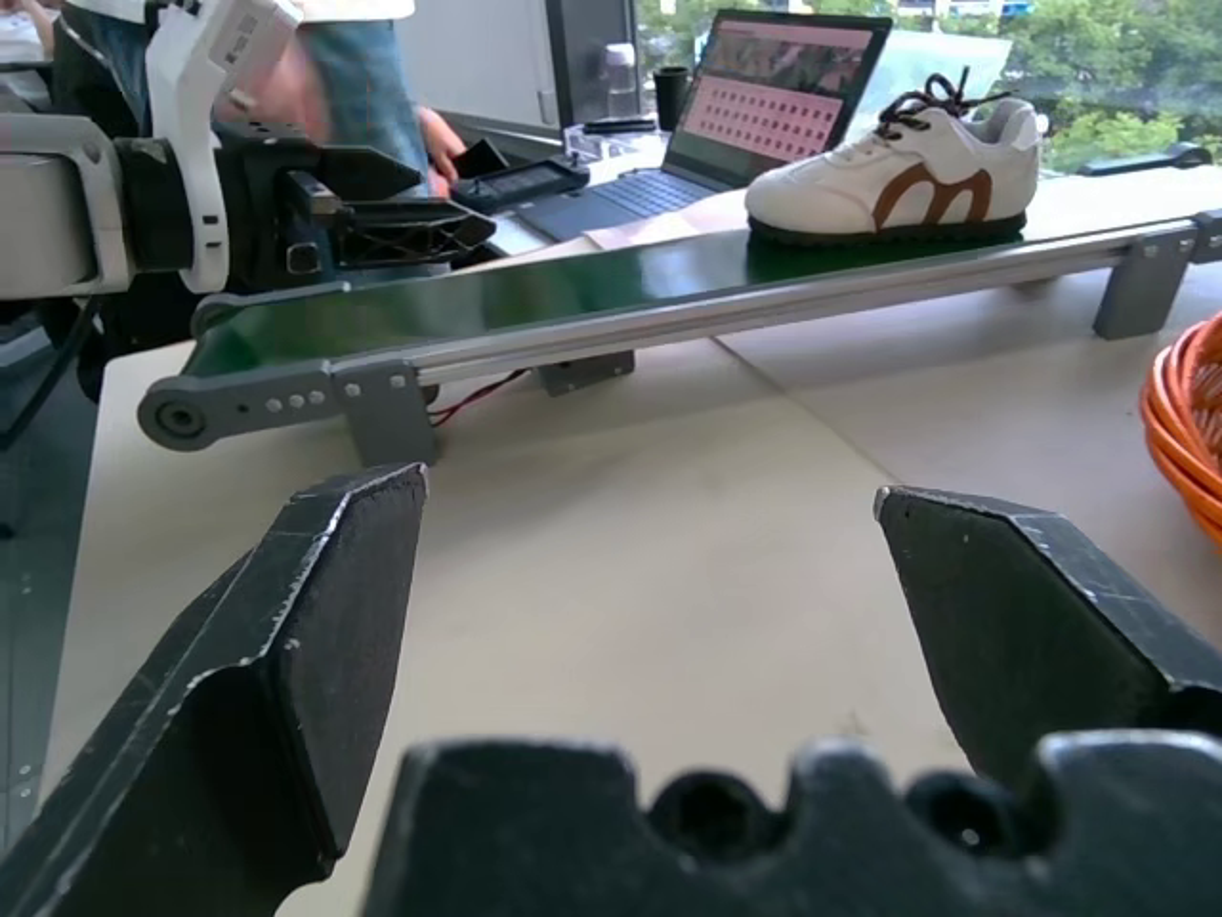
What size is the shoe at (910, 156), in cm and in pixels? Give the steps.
Actual size ≈ 13.0 cm
Endpoints: (801, 161), (1037, 152)
Apparent size = sqrt((1037 - 801)^2 + (161 - 152)^2) = 236 px
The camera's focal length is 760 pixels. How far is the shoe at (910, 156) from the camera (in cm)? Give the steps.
Depth = focal length * actual size / apparent size = 760 * 13.0 / 236 = 41.9 cm
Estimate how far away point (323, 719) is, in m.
0.065
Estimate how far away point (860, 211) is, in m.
0.426
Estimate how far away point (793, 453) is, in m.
0.381
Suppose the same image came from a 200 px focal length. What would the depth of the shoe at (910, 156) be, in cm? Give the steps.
Depth = focal length * actual size / apparent size = 200 * 13.0 / 236 = 11.0 cm
